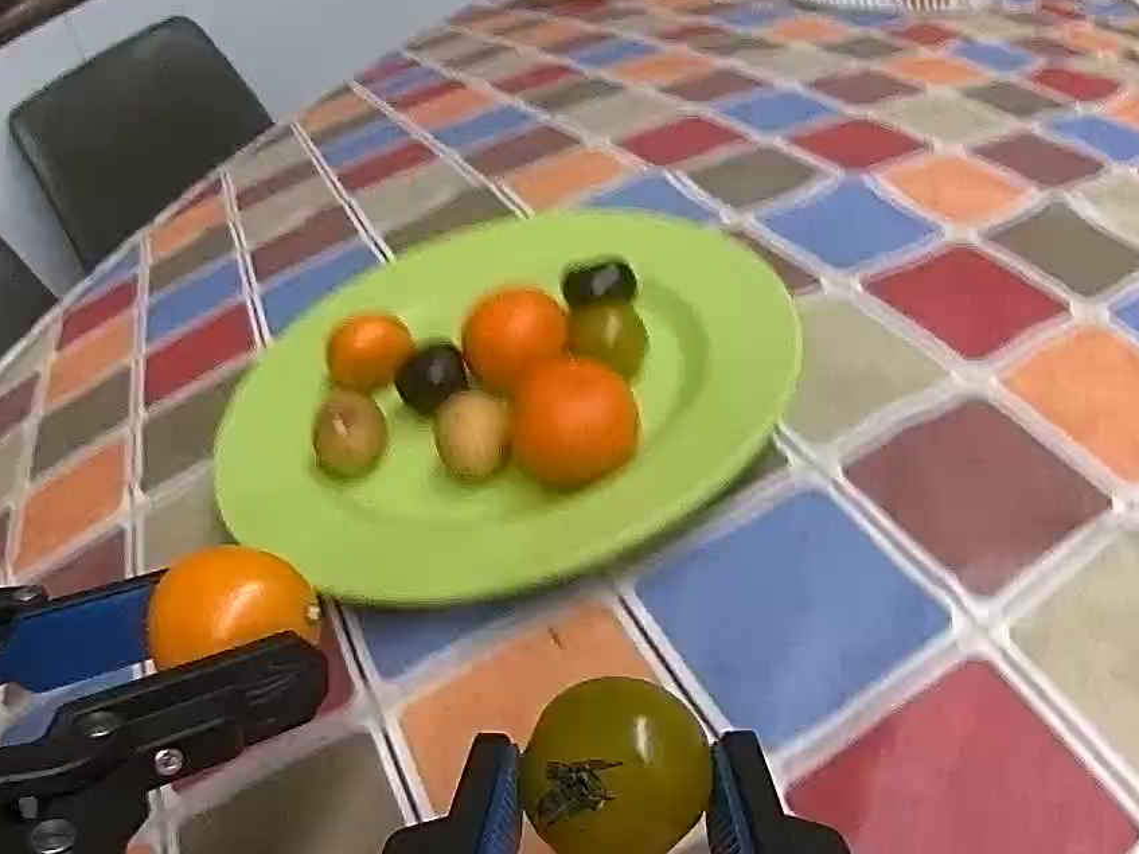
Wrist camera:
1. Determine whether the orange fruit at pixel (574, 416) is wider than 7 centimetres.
nope
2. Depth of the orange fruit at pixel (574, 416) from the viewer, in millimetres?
approx. 242 millimetres
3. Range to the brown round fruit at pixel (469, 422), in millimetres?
approx. 259 millimetres
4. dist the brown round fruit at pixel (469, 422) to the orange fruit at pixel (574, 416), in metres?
approx. 0.038 metres
